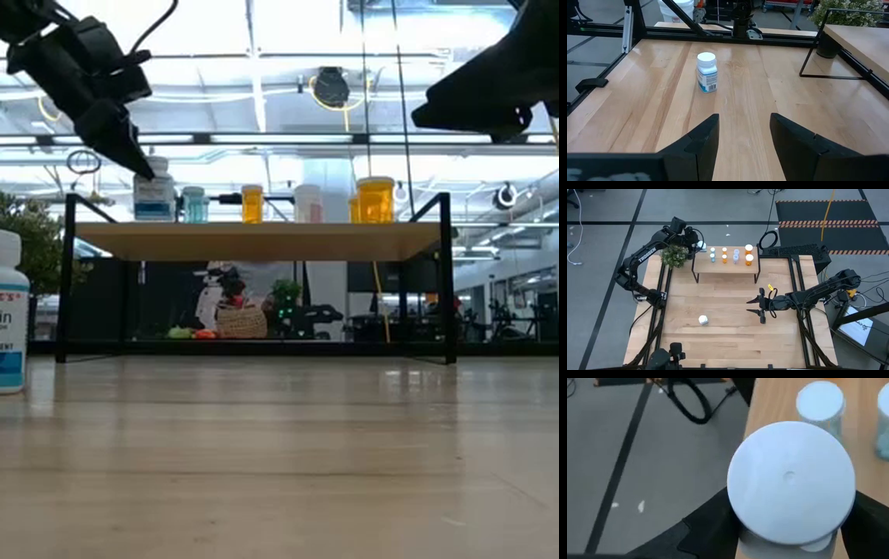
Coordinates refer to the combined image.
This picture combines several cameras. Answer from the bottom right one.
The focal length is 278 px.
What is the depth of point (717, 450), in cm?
140.5
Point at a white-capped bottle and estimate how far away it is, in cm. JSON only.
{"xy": [790, 482], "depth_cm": 8.1}
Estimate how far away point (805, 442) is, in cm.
8.6
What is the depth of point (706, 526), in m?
0.073
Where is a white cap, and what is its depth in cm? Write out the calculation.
Position in the image: (744, 522)
Endpoints: (727, 482), (854, 482)
Size in the image = 854 - 727 = 127 px
Real size: about 3.8 cm
Depth = focal length * real size / size in the image = 278 * 3.8 / 127 = 8.3 cm
